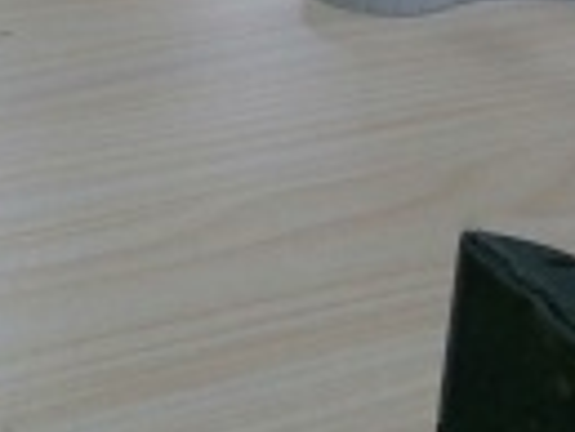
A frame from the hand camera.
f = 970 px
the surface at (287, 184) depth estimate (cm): 25.6
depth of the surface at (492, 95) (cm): 31.9
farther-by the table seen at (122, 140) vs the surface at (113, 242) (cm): 4.3
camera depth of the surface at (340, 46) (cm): 34.0
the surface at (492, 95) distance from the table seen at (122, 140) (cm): 12.0
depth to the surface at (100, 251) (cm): 22.0
